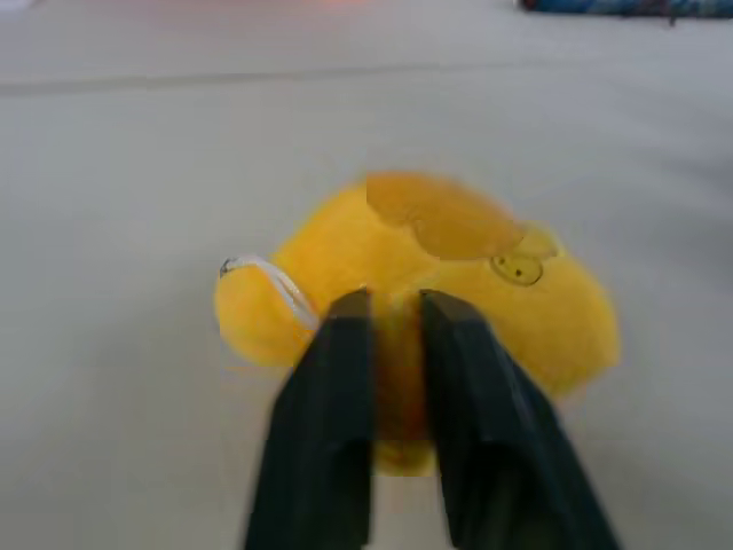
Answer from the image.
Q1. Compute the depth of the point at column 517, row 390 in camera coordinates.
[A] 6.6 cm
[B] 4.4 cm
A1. [A]

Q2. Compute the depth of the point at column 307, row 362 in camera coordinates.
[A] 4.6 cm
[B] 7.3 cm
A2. [B]

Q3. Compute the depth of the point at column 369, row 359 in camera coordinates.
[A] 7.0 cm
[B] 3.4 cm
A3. [A]

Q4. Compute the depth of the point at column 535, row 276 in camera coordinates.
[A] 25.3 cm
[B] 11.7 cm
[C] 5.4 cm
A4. [B]

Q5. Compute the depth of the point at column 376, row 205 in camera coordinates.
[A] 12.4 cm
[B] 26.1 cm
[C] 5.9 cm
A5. [A]

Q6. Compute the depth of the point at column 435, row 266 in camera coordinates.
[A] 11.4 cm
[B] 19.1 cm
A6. [A]

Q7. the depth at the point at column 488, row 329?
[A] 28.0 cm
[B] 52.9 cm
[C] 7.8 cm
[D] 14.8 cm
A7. [C]

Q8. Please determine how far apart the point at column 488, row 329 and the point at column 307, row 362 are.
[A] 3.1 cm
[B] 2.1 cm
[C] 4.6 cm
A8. [A]

